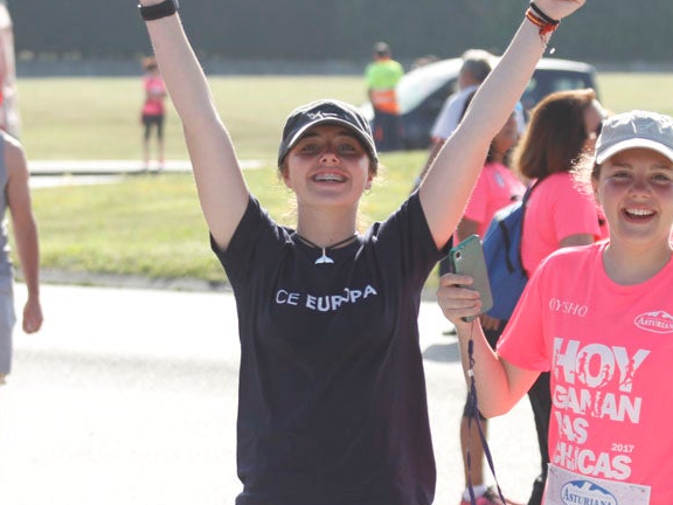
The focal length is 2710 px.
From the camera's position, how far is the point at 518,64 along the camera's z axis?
246 inches

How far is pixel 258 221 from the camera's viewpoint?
247 inches

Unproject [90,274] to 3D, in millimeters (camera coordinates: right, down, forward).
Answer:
(-2327, 205, 25649)

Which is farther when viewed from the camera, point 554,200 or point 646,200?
point 554,200

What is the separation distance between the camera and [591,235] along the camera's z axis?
9928 millimetres

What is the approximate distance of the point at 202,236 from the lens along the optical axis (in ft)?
94.6

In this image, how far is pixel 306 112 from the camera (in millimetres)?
6299

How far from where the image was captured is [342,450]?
5983mm

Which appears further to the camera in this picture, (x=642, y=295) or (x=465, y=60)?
(x=465, y=60)

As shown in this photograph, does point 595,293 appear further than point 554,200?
No

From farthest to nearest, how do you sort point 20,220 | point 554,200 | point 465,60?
point 465,60 > point 20,220 > point 554,200

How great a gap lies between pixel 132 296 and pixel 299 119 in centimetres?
1749

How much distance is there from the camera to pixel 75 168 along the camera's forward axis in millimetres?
44024

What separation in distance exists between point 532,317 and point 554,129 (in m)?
3.76

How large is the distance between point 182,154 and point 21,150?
3725 centimetres

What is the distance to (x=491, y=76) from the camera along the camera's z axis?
625cm

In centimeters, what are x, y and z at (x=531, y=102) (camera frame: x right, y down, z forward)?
(266, -205, 3704)

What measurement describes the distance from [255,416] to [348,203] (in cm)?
54

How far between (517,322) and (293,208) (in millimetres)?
632

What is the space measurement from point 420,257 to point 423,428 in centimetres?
39

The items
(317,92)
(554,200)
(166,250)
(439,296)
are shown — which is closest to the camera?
(439,296)

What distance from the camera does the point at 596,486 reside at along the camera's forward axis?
6.02m

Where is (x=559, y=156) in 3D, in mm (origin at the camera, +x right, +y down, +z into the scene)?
(829, -359, 10082)
